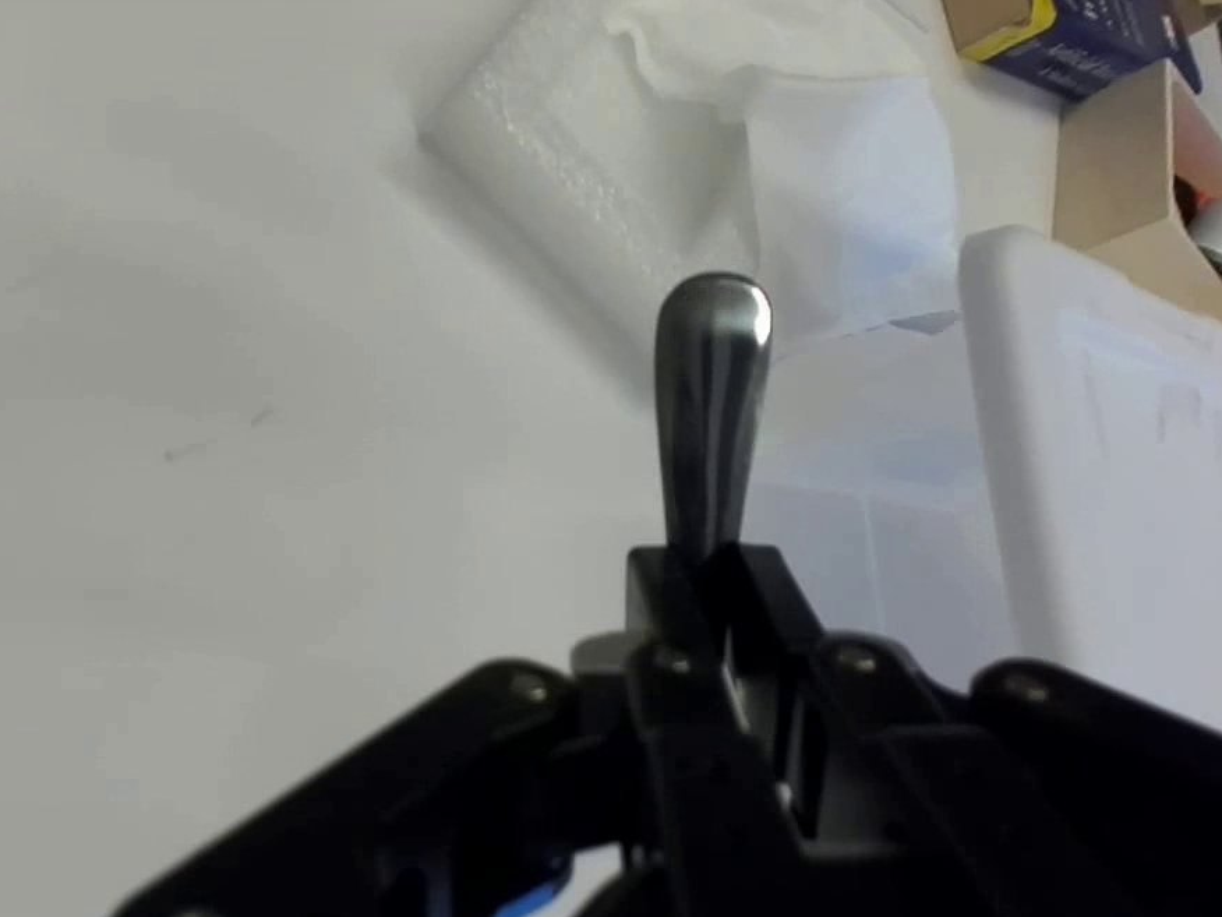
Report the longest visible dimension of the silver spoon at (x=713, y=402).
About 4.8 cm, I think.
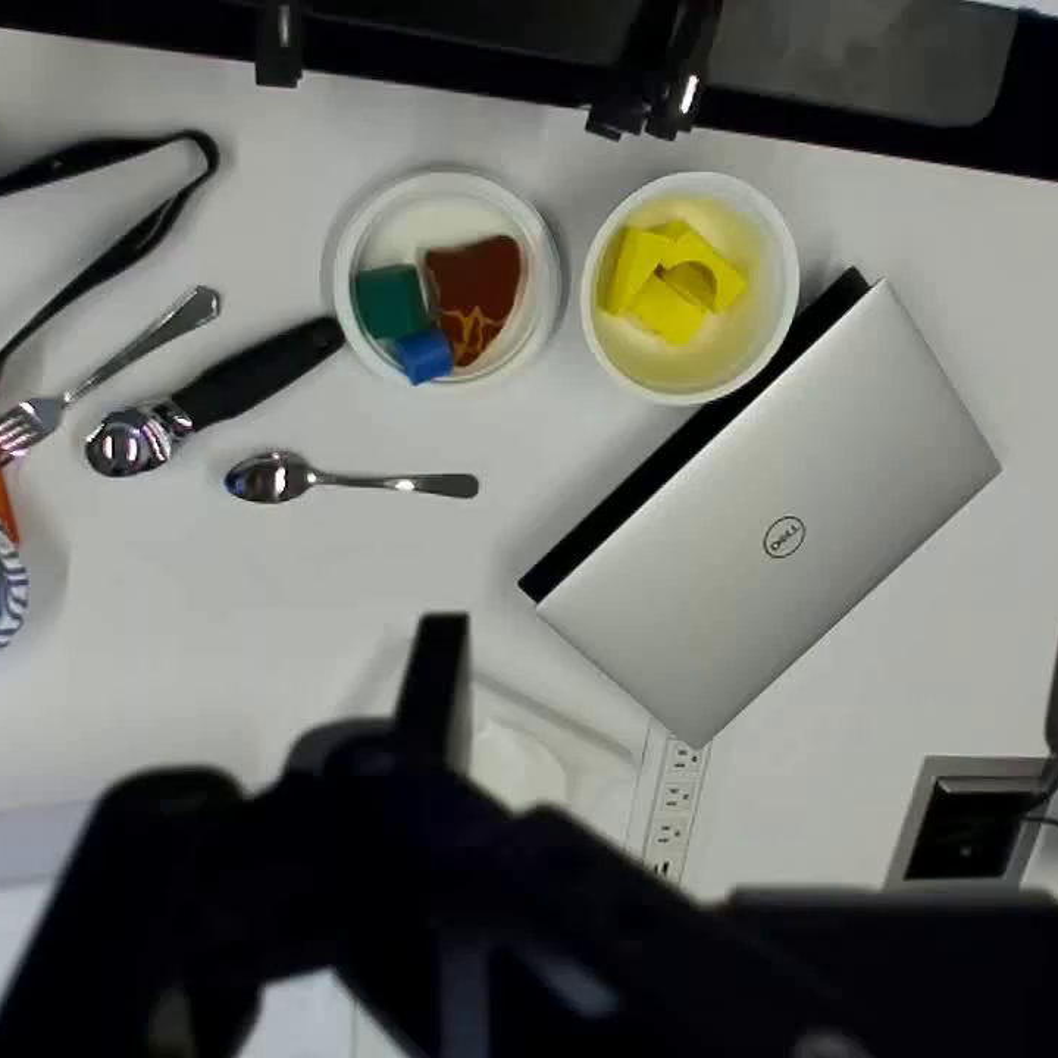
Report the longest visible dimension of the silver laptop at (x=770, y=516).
About 34.0 cm, I think.
